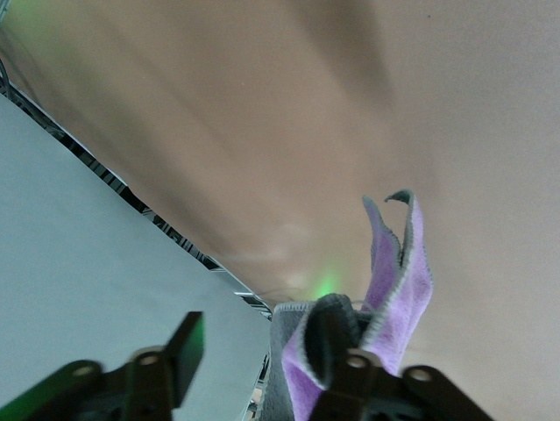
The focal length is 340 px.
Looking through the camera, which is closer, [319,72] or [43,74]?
[319,72]

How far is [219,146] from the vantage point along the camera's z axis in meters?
0.529

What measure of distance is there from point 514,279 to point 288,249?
1.286ft

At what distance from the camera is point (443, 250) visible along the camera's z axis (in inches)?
20.83

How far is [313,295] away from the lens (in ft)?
2.733

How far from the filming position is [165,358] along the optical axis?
0.383 feet

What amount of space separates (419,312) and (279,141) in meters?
0.336

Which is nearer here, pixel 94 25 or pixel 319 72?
pixel 319 72

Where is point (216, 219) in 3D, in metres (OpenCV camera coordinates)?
(-0.132, 0.019, 0.713)

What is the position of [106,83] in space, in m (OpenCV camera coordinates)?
(-0.262, -0.191, 0.512)

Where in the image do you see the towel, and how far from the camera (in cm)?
(411, 264), 18.7 cm

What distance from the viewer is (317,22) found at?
335 mm

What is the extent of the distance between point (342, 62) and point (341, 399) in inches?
13.45

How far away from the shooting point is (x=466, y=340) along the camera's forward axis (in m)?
0.735

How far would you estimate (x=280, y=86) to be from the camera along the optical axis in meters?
0.407

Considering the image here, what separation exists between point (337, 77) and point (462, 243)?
31.3 centimetres

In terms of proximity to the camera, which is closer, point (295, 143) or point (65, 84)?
point (295, 143)

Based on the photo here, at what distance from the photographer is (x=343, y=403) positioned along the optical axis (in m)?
0.086
